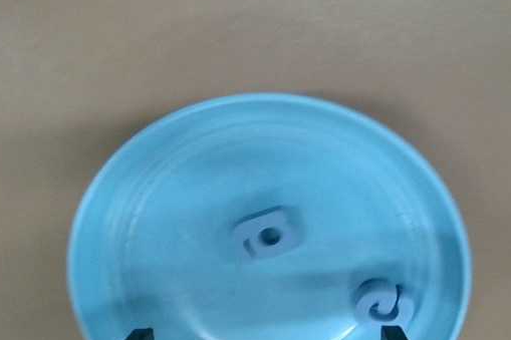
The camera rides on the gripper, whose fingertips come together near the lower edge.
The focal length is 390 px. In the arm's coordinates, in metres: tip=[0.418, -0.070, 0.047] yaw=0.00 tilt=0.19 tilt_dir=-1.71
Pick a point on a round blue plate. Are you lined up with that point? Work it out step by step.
Round blue plate: at (172, 183)
Spot straight below the gripper: (274, 275)
Gap right in the image: about -0.050 m
Gap up in the image: about 0.053 m
Image right, in the arm's axes = (cos(yaw), sin(yaw)) = (cos(0.00), sin(0.00)) = (1.000, 0.000)
Image up, in the arm's axes = (-sin(yaw), cos(yaw)) = (0.000, 1.000)
Move = gap right * image right + gap up * image up = -0.050 * (1.000, 0.000) + 0.053 * (0.000, 1.000) = (-0.050, 0.053) m
Target = tip + move = (0.418, -0.070) + (-0.050, 0.053) = (0.368, -0.017) m
Distance to move = sqrt((-0.050)^2 + 0.053^2) = 0.073 m
Lined up (within 0.02 m)? 0.073 >= 0.02, so no
